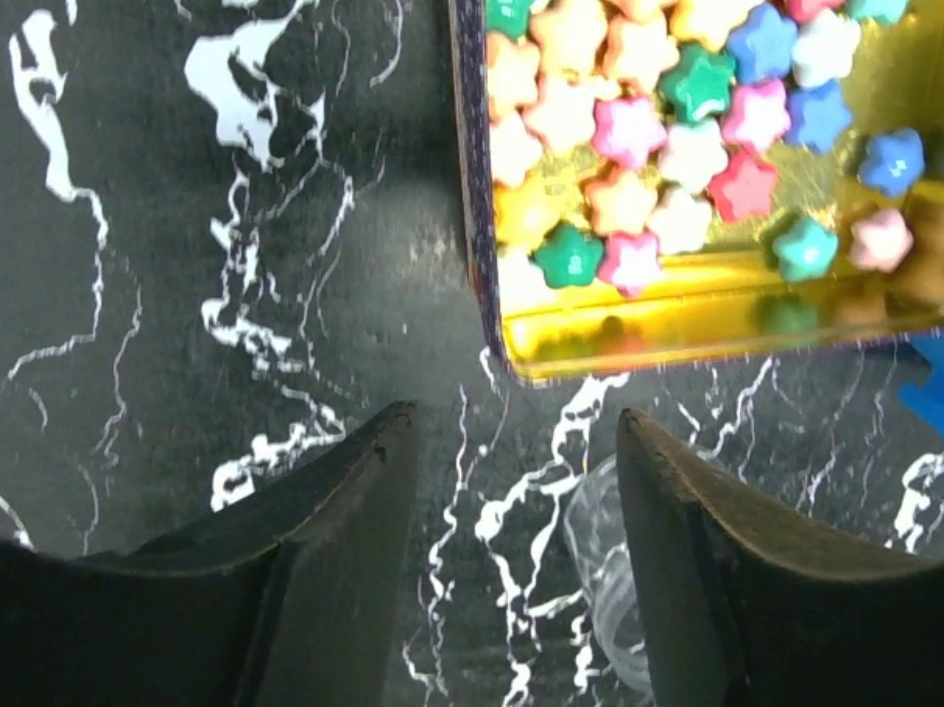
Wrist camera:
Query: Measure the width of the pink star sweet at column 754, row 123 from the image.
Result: About 0.021 metres
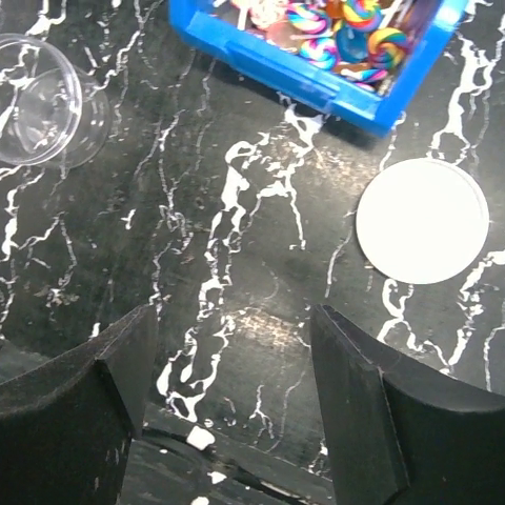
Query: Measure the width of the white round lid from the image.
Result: About 0.088 metres
